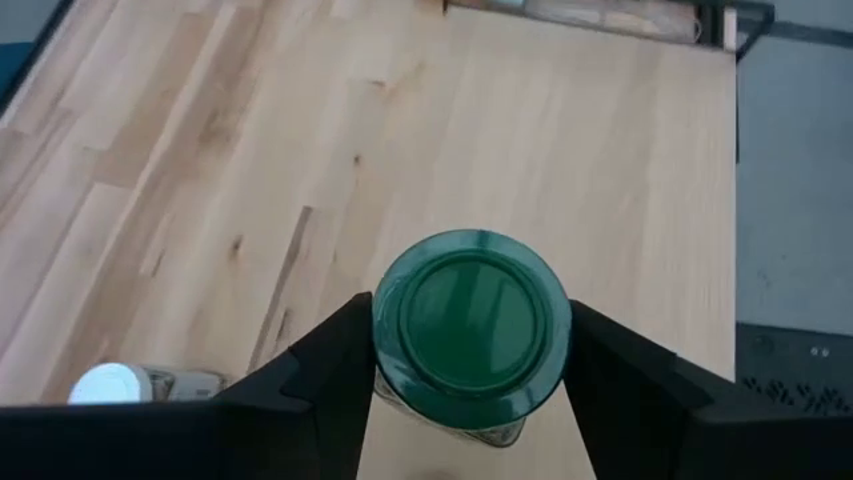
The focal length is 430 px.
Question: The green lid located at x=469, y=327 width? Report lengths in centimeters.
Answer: Something like 4.4 cm.

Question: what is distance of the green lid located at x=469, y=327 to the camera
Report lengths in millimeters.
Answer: It's about 94 mm away.

